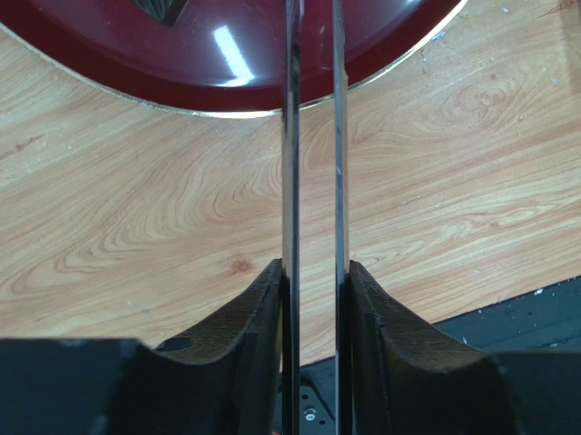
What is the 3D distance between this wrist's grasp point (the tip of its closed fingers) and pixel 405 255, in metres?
0.158

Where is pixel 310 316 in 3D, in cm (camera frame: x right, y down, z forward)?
(1.7, 8.0, 31.6)

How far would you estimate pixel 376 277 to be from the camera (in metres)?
0.297

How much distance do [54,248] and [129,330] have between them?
0.087 meters

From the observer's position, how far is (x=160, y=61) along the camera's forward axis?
0.741ft

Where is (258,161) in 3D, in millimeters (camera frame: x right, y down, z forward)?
(-20, -36, 255)

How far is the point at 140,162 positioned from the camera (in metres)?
0.257

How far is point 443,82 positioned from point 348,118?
6.0 cm

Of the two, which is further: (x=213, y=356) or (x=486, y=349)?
(x=486, y=349)

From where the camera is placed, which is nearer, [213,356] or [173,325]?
[213,356]

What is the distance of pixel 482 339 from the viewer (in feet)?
1.055

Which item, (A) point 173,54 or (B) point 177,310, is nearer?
(A) point 173,54

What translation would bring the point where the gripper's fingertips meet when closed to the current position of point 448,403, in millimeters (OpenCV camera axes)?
(7, 0, -107)

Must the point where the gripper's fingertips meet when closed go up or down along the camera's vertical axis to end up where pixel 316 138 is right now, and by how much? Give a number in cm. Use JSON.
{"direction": "up", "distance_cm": 7.0}

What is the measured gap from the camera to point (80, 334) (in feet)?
1.079

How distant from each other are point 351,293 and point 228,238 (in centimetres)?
17.7

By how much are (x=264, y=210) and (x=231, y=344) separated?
0.201 meters

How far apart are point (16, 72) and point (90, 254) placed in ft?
0.408

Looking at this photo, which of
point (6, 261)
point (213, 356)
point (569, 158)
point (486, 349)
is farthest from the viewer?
point (486, 349)

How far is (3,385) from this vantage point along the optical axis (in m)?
0.033

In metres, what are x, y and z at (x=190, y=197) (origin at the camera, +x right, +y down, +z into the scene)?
(-0.066, -0.013, 0.269)

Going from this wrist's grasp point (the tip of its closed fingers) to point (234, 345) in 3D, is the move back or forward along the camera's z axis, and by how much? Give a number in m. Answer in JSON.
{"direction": "back", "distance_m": 0.076}

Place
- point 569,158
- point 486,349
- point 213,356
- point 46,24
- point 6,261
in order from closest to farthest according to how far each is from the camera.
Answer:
point 213,356 < point 46,24 < point 569,158 < point 6,261 < point 486,349

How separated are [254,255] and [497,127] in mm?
185

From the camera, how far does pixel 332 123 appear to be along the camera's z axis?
0.794 ft

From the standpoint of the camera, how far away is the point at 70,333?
0.329 metres

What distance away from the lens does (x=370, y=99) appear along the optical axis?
23.4 centimetres
